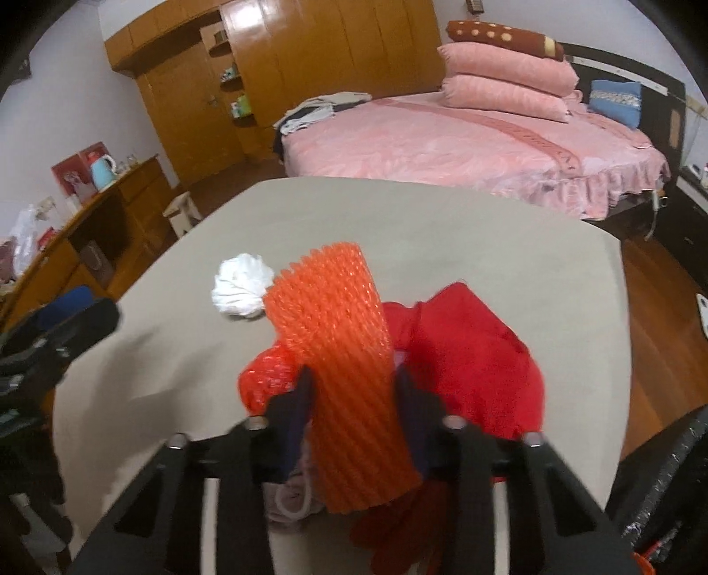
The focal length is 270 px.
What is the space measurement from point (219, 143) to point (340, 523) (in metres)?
3.779

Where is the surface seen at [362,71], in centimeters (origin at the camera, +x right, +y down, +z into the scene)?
(9.0, -253.0, 219.0)

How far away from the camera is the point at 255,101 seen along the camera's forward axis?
2.139 meters

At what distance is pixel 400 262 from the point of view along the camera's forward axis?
0.224 meters

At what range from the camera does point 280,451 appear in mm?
66

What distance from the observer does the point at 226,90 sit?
2083mm

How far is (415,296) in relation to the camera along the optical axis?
196 millimetres

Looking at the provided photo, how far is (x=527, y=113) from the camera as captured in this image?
0.761 m

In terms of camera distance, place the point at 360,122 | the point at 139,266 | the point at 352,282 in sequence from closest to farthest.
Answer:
the point at 352,282, the point at 360,122, the point at 139,266

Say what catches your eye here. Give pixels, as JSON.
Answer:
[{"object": "orange net", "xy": [336, 354]}]

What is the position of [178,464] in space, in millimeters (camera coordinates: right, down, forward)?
(-47, 44, 52)

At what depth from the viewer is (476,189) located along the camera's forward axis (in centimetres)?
47.6

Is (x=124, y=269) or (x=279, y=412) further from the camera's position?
(x=124, y=269)

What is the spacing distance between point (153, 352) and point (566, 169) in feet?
2.965

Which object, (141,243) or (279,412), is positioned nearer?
(279,412)

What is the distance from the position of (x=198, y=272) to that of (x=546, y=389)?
1.173 feet

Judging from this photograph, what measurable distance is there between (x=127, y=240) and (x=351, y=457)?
1.969 metres

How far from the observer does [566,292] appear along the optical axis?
16.5 cm
